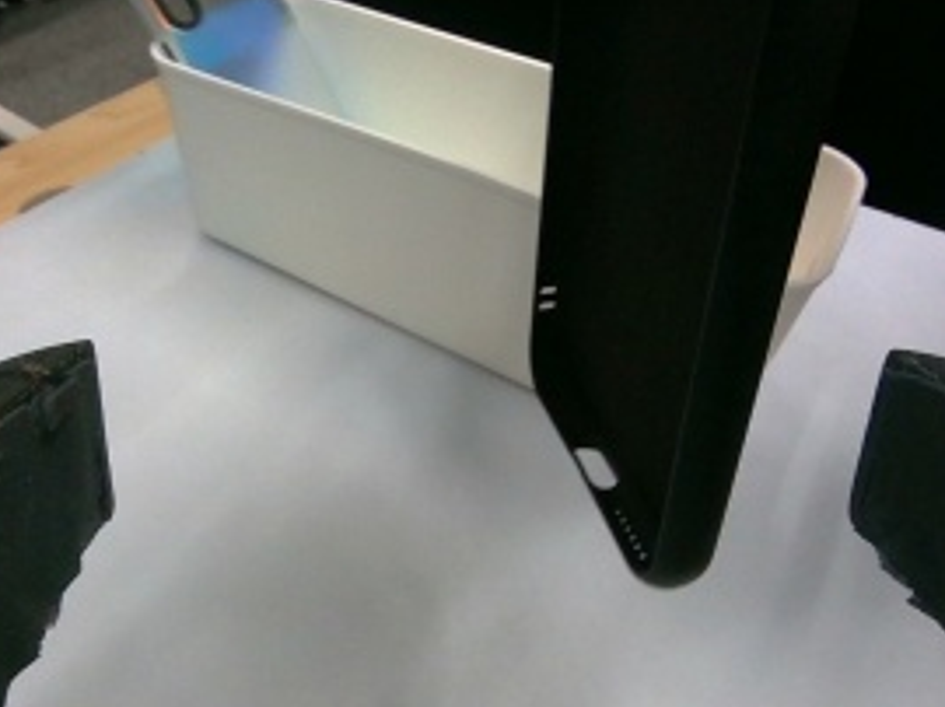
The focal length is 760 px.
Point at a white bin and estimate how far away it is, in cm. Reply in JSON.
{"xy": [369, 190], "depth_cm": 29.2}
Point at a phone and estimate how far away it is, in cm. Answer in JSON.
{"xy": [208, 15], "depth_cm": 33.0}
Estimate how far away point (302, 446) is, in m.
0.292
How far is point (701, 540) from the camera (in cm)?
12.3
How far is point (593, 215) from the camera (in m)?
0.158
